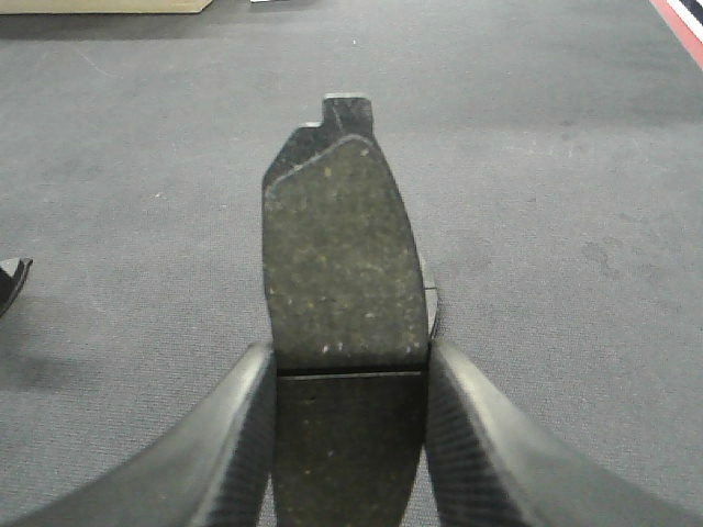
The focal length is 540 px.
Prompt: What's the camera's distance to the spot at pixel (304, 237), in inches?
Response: 4.6

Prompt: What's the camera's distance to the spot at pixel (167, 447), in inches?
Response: 3.2

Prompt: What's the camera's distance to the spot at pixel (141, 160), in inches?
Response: 24.4

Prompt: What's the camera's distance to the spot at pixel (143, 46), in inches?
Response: 34.8

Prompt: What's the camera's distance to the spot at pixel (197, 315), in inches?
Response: 17.2

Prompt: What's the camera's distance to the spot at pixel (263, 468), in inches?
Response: 4.2

